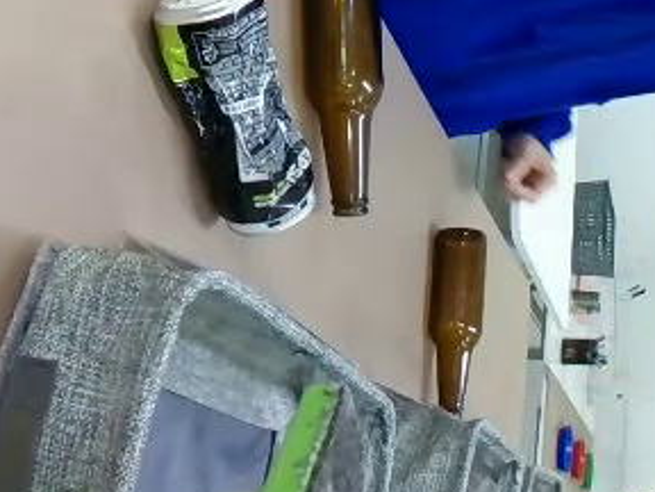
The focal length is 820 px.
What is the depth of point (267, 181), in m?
0.428
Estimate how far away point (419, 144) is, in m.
0.802
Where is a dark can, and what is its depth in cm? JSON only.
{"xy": [212, 26], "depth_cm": 38.0}
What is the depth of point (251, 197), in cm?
42.6
